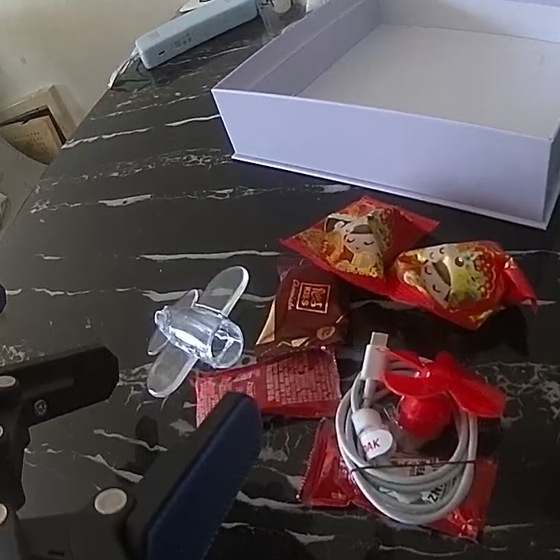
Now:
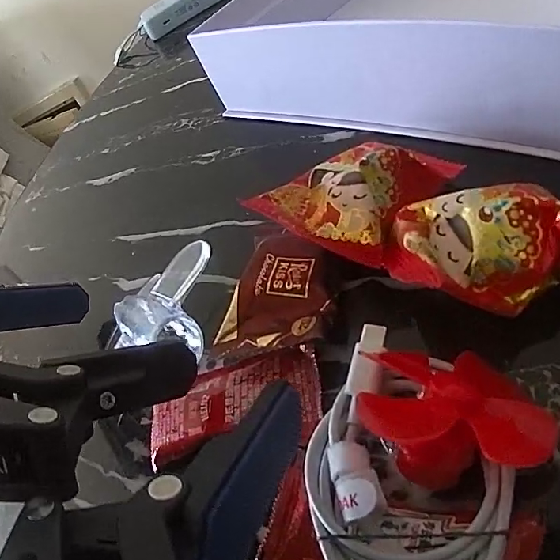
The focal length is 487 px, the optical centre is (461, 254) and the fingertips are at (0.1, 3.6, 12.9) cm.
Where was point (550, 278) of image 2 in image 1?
[499, 305]
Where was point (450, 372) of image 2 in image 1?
[433, 364]
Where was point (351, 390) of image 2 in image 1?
[365, 376]
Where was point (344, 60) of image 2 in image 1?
[343, 132]
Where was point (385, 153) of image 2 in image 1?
[384, 211]
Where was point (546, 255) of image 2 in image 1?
[497, 289]
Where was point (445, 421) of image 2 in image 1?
[435, 391]
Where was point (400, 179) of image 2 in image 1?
[394, 230]
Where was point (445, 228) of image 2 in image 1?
[431, 269]
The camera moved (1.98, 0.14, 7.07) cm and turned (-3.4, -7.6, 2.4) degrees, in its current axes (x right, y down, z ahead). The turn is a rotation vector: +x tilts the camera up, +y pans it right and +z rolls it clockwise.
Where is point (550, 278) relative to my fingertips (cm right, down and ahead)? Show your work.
In image 1: (499, 305)
Lens distortion: small
Without the rotation = (499, 305) rotated by (3.4, 7.6, -2.4) degrees = (566, 274)
Disparity in x = 566 - 550 = 16 px
Pixels from centre = 566 - 461 = 105 px
Depth = (focal length · move right - pixels from centre · move ahead) / disparity = (487 · 1.98 - 105 · 7.07) / 16 = (964.26 - 742.35) / 16 = 221.91 / 16 = 13.9 cm
Right of the camera = (x - centre x) · depth / focal length = (550 - 461) · 13.9 / 487 = 2.5 cm
Down from the camera = (y - centre y) · depth / focal length = (278 - 254) · 13.9 / 487 = 0.7 cm
From the fingertips = (right, down, depth) - fingertips = (2.5, 0.7, 13.9) - (0.1, 3.6, 12.9) = (2.4, -2.9, 1.0) cm
If I closed now, would that point be between the fingertips? no
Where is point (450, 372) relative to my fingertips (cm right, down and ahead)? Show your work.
In image 1: (433, 364)
Lens distortion: small
Without the rotation = (433, 364) rotated by (3.4, 7.6, -2.4) degrees = (502, 334)
Disparity in x = 502 - 450 = 52 px
Pixels from centre = 502 - 461 = 41 px
Depth = (focal length · move right - pixels from centre · move ahead) / disparity = (487 · 1.98 - 41 · 7.07) / 52 = (964.26 - 289.87) / 52 = 674.39 / 52 = 13.0 cm
Right of the camera = (x - centre x) · depth / focal length = (450 - 461) · 13.0 / 487 = -0.3 cm
Down from the camera = (y - centre y) · depth / focal length = (372 - 254) · 13.0 / 487 = 3.1 cm
From the fingertips = (right, down, depth) - fingertips = (-0.3, 3.1, 13.0) - (0.1, 3.6, 12.9) = (-0.4, -0.5, 0.1) cm
If I closed now, would that point be between the fingertips? yes
